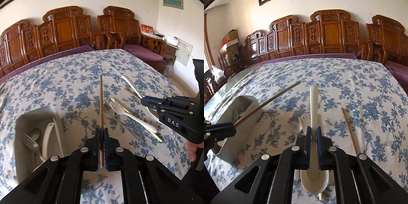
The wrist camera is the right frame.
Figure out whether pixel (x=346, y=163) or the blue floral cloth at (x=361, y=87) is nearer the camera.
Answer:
pixel (x=346, y=163)
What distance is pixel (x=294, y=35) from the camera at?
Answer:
113.9 centimeters
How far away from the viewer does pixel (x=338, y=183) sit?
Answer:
4.3 centimeters
